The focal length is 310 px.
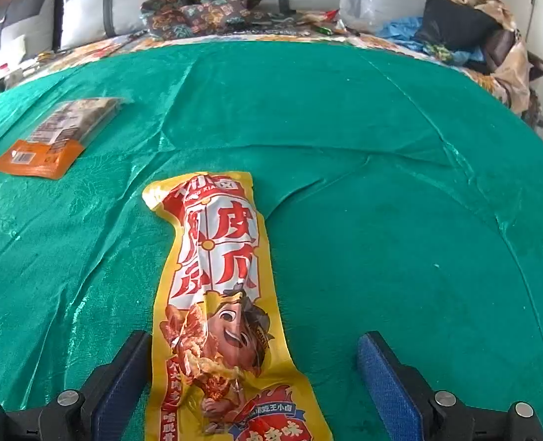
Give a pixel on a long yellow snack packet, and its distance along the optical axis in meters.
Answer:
(217, 322), 0.094 meters

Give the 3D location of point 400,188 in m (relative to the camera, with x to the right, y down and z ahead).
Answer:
(0.083, -0.022, 0.184)

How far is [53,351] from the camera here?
102 millimetres

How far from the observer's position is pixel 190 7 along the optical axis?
30.58 inches

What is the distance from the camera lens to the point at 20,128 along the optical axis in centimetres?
26.3

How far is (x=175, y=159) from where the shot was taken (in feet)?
0.652

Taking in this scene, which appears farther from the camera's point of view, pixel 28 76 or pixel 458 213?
pixel 28 76

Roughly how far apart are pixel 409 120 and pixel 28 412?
32.3 centimetres

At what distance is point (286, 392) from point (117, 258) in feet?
0.345

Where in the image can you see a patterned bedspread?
(168,42)

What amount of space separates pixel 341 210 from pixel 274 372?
0.102 m

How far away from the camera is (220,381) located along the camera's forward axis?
0.270 ft

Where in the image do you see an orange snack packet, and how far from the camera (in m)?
(58, 138), 0.214 m

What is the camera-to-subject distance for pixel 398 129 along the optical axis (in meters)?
0.242

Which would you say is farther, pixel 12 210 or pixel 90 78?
pixel 90 78

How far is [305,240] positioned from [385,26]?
46.66 inches

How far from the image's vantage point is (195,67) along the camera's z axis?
341 mm

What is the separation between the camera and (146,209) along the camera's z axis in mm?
165

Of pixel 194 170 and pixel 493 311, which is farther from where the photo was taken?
pixel 194 170

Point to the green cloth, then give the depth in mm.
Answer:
(405, 223), 163 mm

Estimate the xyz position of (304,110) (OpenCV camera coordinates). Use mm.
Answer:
(30, -96, 254)
